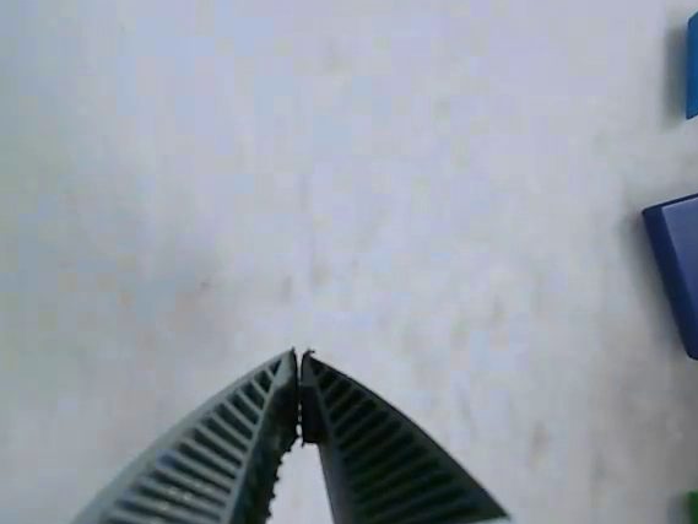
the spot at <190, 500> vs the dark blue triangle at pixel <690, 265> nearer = spot at <190, 500>
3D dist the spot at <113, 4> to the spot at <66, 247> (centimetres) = 7.7
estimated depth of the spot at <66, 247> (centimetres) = 16.5
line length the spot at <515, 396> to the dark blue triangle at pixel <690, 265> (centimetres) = 6.3
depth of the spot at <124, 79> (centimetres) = 17.1
